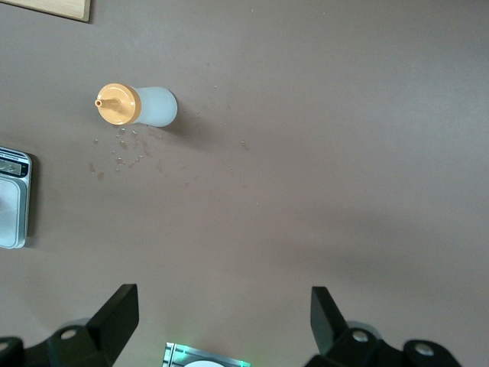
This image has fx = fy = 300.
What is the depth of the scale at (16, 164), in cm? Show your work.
Real size ≈ 19.6 cm
Edges: (16, 151), (16, 248)
Size in pixels = 248 - 151 = 97 px
Distance from the camera = focal length · real size / size in pixels = 300 · 19.6 / 97 = 60.6 cm
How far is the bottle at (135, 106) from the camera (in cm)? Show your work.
Real size ≈ 4.5 cm
Edges: (135, 122), (136, 89)
Size in pixels = √((136 - 135)² + (122 - 89)²) = 33 px
Distance from the camera = focal length · real size / size in pixels = 300 · 4.5 / 33 = 40.9 cm
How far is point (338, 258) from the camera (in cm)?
58.3
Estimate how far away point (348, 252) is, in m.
0.579
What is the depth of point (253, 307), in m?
0.623
